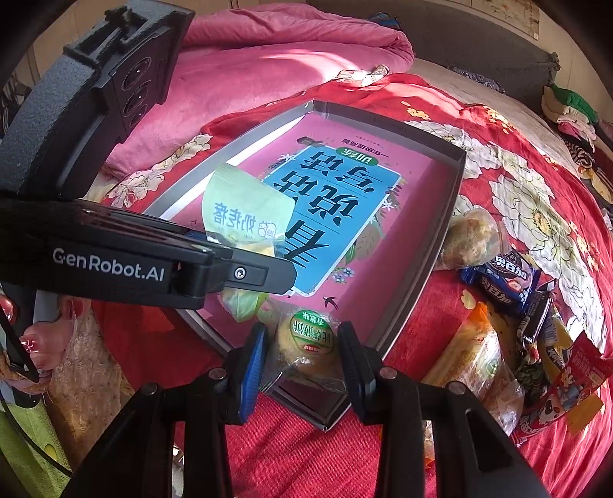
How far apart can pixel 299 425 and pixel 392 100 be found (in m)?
0.481

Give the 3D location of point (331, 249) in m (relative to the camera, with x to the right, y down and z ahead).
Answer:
(0.021, -0.014, 0.177)

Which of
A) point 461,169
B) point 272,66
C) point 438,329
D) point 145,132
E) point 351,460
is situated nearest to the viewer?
point 351,460

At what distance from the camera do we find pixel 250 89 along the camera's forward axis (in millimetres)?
308

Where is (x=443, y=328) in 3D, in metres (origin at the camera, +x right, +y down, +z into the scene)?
(0.096, 0.041, 0.137)

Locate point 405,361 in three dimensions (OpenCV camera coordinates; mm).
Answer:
(65, 59, 131)

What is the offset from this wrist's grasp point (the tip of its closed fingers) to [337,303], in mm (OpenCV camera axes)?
(21, -13, 25)

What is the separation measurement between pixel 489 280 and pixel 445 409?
0.126m

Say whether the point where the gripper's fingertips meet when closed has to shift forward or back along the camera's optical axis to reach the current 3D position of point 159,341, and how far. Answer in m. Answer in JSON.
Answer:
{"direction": "forward", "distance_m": 0.022}

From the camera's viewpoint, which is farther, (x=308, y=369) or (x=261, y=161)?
(x=261, y=161)

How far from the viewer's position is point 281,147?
0.256 metres

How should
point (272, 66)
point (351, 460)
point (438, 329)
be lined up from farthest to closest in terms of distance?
point (272, 66) > point (438, 329) > point (351, 460)

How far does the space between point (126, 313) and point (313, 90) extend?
1.491 feet

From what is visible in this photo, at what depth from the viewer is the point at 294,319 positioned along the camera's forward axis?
0.112 meters

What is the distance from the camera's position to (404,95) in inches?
13.78

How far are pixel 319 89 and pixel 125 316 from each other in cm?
45.9

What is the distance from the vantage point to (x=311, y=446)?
108 mm

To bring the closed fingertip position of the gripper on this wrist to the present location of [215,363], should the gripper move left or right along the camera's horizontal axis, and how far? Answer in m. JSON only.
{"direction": "left", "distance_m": 0.060}

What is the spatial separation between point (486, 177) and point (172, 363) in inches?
15.22

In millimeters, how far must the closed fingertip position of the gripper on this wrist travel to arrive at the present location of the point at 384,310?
57

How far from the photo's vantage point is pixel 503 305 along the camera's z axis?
0.431 feet

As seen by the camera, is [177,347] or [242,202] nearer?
[242,202]

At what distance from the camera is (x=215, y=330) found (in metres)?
0.148

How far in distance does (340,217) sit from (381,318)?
9.0cm

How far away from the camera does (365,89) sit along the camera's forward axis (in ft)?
1.221

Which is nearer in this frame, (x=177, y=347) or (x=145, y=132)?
(x=177, y=347)

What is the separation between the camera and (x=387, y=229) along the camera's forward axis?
182 mm
